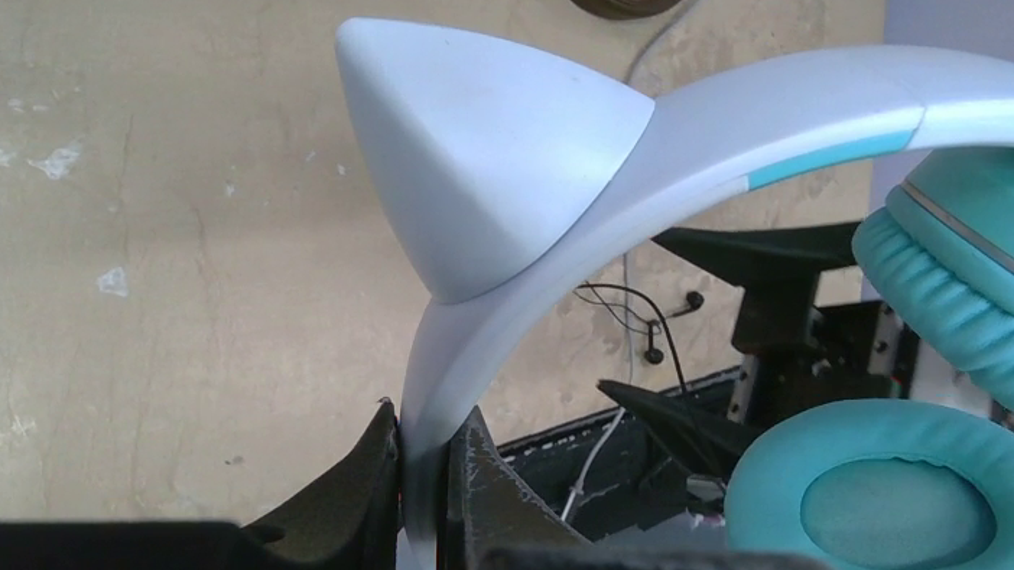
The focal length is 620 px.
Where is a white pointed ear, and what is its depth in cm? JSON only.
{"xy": [499, 130], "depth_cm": 9.5}
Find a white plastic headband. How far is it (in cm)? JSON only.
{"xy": [536, 168], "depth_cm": 9.4}
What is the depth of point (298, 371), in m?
0.419
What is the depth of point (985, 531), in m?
0.162
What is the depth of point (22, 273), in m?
0.332
